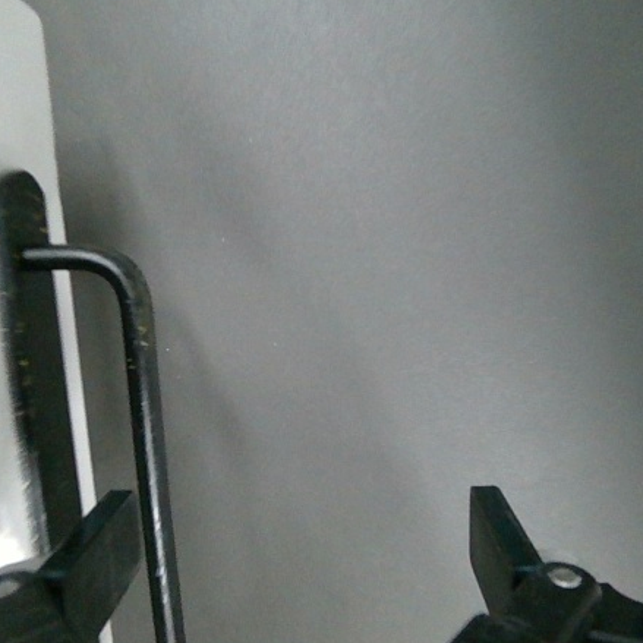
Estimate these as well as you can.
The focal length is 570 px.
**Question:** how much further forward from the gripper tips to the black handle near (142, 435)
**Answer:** Roughly 0.013m ahead of the tips.

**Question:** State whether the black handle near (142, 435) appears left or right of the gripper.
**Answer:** left

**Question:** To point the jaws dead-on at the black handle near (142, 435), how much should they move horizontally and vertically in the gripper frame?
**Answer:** It's 0.052m left and 0.023m up.

